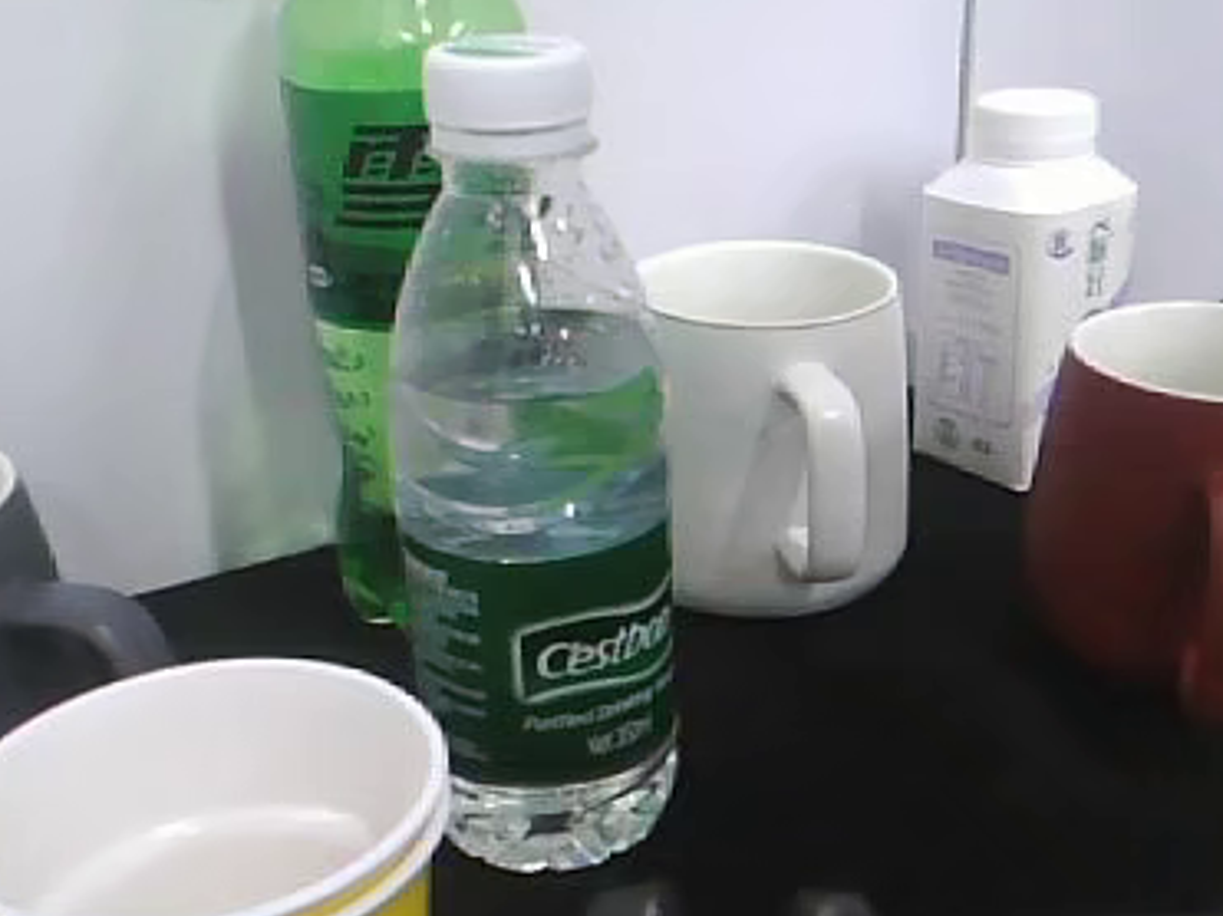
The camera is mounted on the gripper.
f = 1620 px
- Which half of the photo would a careless crop have to discard to lose the red mug at pixel (1204, 482), right or left?
= right
- If this photo were rotated 180 degrees, which would then sit nearer the bottom edge, the green bottle at pixel (390, 169) or the white mug at pixel (773, 413)?
= the green bottle
- If the white mug at pixel (773, 413) were pushed directly away from the red mug at pixel (1204, 482), would it move to the right or left in the image?
= left
- Does a push to the right in the image carry the white mug at pixel (773, 413) away from or toward the green bottle at pixel (390, 169)?
= away from
